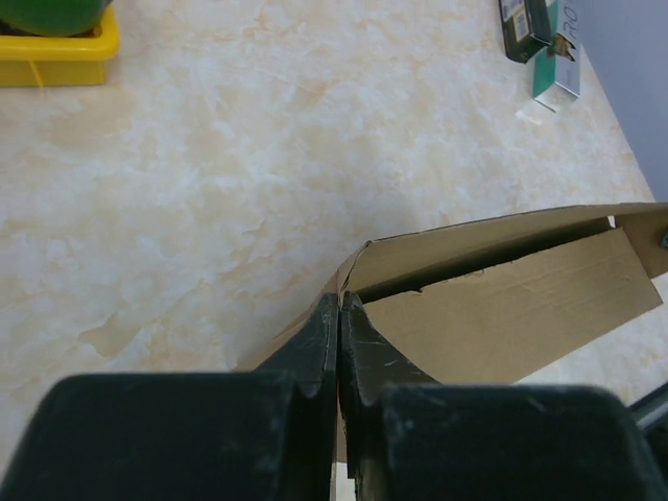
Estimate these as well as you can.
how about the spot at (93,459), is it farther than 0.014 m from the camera Yes.
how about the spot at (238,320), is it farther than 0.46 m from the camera No.
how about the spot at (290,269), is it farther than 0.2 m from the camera Yes.
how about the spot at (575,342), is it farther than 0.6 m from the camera No.
